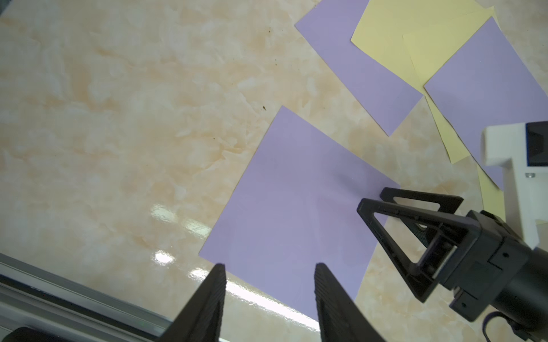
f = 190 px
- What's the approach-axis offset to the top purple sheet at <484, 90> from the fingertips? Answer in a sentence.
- The remaining forward travel before the fingers are even with the top purple sheet at <484, 90> is 10.5 in.
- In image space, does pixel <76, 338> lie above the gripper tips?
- No.
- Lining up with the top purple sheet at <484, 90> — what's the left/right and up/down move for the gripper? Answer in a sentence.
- Aligning the claw with the top purple sheet at <484, 90> in the tool frame takes 13.5 in right and 2.0 in up.
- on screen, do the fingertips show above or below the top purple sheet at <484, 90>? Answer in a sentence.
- The fingertips appear below the top purple sheet at <484, 90> in the image.
